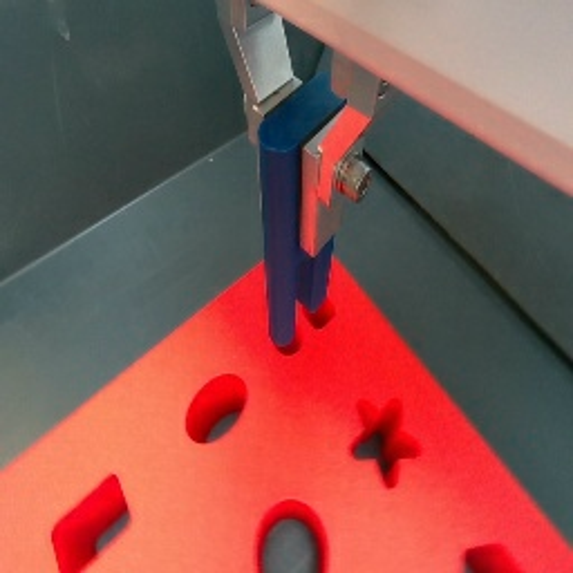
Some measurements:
please estimate depth for the surface at (x=417, y=207) approx. 13.0 inches
Which sits in front relative to the camera, the surface at (x=314, y=374) or the surface at (x=509, y=124)? the surface at (x=509, y=124)
what is distance between the surface at (x=509, y=124) and the surface at (x=417, y=207) approx. 11.3 inches
distance from camera to the surface at (x=124, y=330)? approx. 11.0 inches
I want the one farther from the camera, the surface at (x=110, y=23) or the surface at (x=352, y=323). the surface at (x=110, y=23)
Along the viewing direction, how far away is the surface at (x=151, y=151)? approx. 13.1 inches
How much distance lies between the surface at (x=151, y=151) and the surface at (x=314, y=374), point to point? approx. 9.2 inches
Please compute the straight-line distance between the surface at (x=352, y=323) and the surface at (x=110, y=23). approx. 10.0 inches
